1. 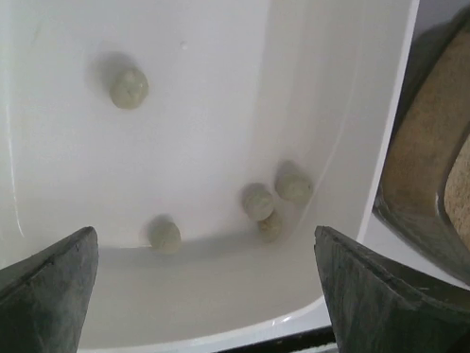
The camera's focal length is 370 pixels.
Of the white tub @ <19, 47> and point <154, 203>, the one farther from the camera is point <154, 203>.
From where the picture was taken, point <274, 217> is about 0.392 meters away.
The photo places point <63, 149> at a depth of 0.294 meters.
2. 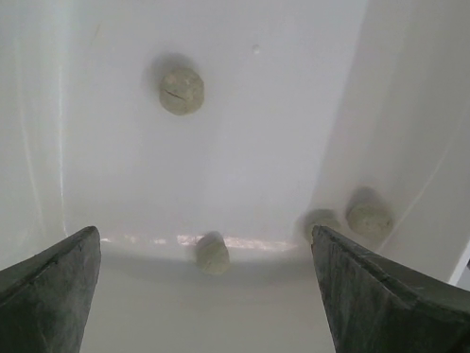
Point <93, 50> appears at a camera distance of 0.256 meters.
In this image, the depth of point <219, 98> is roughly 0.287 meters.
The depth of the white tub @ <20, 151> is 0.225 meters.
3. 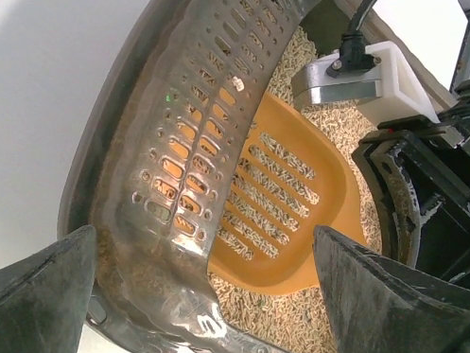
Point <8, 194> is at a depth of 0.184 meters.
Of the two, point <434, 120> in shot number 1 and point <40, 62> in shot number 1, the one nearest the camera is point <40, 62> in shot number 1.
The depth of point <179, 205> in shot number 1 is 0.353 meters.
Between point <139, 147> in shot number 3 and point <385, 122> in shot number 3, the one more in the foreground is point <139, 147> in shot number 3.
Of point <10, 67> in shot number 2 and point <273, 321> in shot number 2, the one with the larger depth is point <273, 321> in shot number 2.
